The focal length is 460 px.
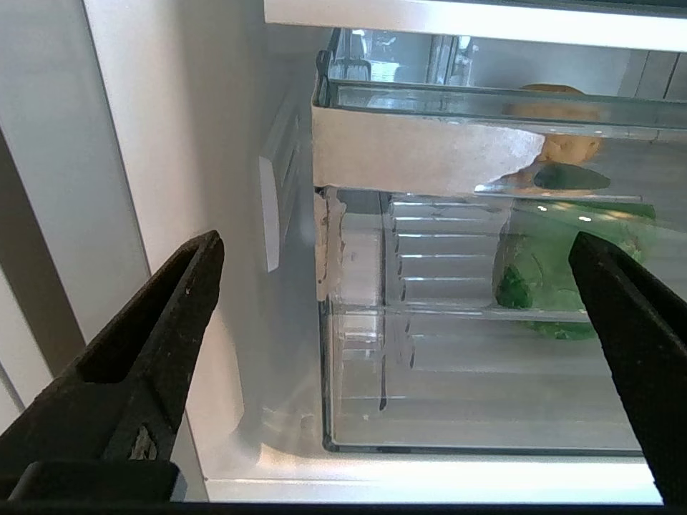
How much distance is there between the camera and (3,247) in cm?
16.2

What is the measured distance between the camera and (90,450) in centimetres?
6.5

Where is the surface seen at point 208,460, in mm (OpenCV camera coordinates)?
(-55, 84, 192)

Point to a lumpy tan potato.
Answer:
[563, 146]

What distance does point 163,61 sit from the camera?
101 millimetres

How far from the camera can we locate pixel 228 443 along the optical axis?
0.621ft

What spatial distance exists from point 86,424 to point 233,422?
12.6cm

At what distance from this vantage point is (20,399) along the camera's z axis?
0.661 ft

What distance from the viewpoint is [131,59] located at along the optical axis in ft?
0.327

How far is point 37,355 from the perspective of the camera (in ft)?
0.628

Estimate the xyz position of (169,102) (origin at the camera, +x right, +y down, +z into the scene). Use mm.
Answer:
(-39, -35, 105)

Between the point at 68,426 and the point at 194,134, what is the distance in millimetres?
69

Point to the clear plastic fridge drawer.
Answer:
[474,372]

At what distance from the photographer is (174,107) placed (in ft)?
0.347

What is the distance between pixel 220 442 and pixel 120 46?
0.149 meters
